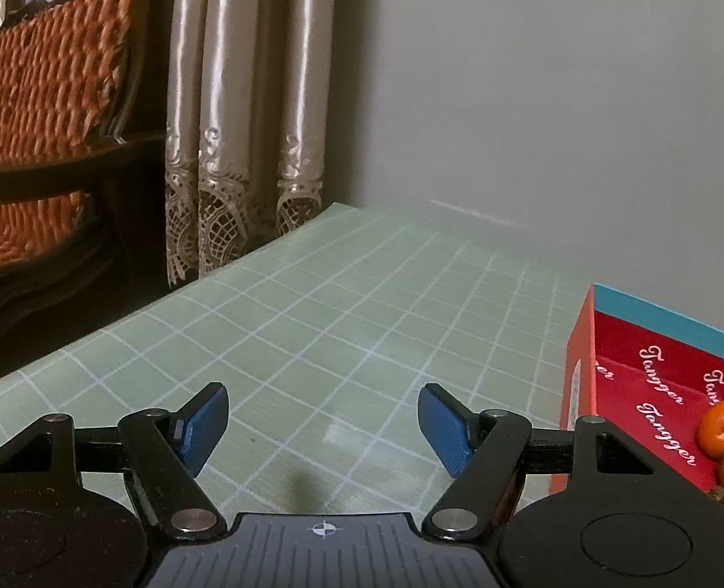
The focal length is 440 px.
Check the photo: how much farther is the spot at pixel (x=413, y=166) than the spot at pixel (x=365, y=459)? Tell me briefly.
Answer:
Just about 343 mm.
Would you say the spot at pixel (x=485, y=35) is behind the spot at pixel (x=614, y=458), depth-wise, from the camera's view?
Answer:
yes
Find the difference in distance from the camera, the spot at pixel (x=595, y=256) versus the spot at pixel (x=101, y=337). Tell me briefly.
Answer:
About 231 mm further away.
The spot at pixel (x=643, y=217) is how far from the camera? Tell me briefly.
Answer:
It's about 436 mm away.
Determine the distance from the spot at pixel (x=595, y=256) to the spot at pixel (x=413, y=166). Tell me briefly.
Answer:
Best guess: 258 mm.
